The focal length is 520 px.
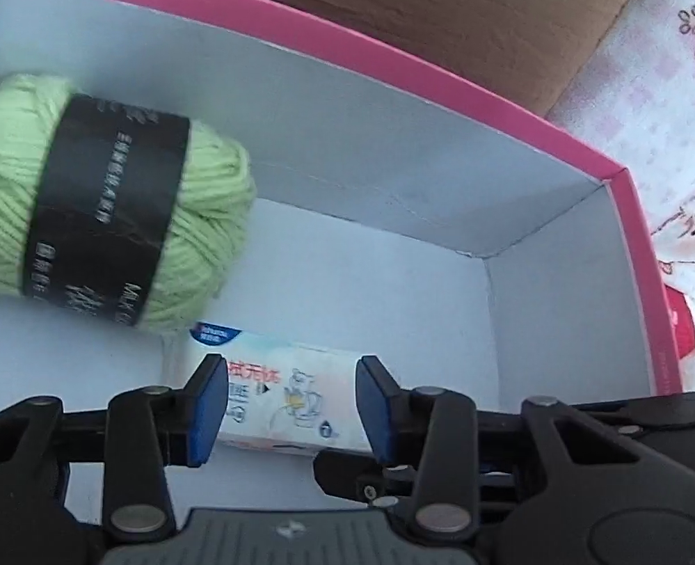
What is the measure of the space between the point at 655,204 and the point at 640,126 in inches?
3.18

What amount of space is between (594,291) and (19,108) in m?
0.247

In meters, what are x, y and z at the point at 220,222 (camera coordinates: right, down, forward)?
(-0.041, -0.020, 0.165)

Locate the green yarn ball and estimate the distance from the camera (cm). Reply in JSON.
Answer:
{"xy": [88, 207], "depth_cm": 13.5}

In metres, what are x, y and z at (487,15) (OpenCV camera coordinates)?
(0.063, -0.112, 0.196)

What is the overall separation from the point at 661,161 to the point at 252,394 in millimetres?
311

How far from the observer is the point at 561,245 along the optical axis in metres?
0.253

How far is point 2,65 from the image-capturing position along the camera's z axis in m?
0.145

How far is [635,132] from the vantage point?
294 millimetres

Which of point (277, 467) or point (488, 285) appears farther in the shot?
point (488, 285)

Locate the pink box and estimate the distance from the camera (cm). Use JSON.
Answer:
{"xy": [297, 19], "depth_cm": 14.9}

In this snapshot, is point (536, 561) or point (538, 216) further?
point (538, 216)

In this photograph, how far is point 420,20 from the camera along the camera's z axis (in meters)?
0.191

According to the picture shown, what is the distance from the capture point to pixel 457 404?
10.6 cm

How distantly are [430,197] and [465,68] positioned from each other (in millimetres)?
63

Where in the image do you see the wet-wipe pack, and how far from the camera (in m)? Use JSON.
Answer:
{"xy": [283, 400], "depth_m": 0.191}

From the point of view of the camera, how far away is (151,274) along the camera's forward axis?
0.151 m

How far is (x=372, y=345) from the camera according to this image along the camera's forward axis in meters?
0.244

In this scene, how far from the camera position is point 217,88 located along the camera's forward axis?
17.2 centimetres

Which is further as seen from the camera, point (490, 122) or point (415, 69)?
point (490, 122)
